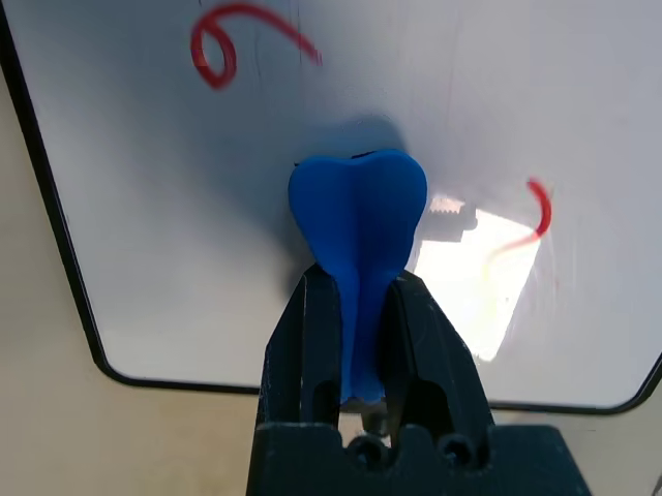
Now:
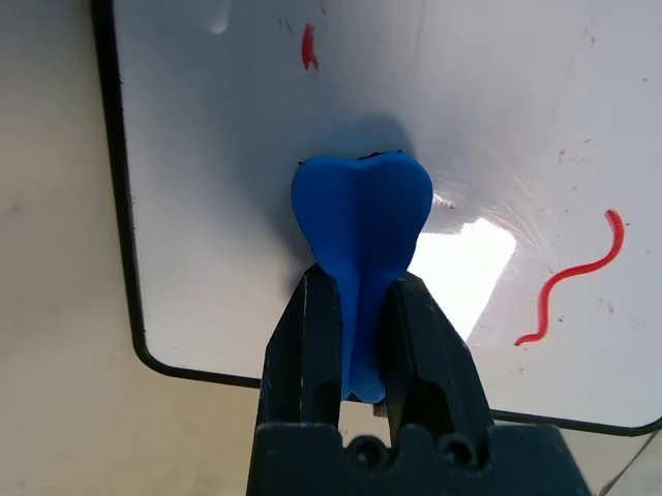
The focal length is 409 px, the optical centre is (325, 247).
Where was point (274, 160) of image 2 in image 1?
[191, 175]
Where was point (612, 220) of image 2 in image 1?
[536, 191]
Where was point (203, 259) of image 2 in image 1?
[149, 275]
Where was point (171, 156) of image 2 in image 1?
[98, 183]
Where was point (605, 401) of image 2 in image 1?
[580, 377]
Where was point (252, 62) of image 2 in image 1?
[151, 87]
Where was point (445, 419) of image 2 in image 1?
on the gripper
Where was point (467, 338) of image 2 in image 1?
hidden
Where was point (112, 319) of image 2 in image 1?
[77, 340]
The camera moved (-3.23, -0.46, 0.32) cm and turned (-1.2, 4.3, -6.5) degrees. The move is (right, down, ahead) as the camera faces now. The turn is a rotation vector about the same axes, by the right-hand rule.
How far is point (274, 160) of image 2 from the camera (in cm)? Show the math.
Match in image 1: (191, 175)
Lens distortion: small
With the camera's turn undone = (191, 175) rotated by (1.2, -4.3, 6.5) degrees = (165, 147)
Shift in x = 165 - 274 = -109 px
Pixels from centre = 165 - 325 = -160 px
Depth = (focal length · move right - pixels from centre · move ahead) / shift = (409 · (-3.23) - (-160) · 0.32) / (-109) = (-1321.07 - (-51.2)) / (-109) = -1269.87 / (-109) = 11.7 cm
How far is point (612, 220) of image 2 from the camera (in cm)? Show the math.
Match in image 1: (536, 191)
Lens distortion: small
With the camera's turn undone = (536, 191) rotated by (1.2, -4.3, 6.5) degrees = (504, 206)
Shift in x = 504 - 612 = -108 px
Pixels from centre = 504 - 325 = 179 px
Depth = (focal length · move right - pixels from centre · move ahead) / shift = (409 · (-3.23) - 179 · 0.32) / (-108) = (-1321.07 - 57.28) / (-108) = -1378.35 / (-108) = 12.8 cm
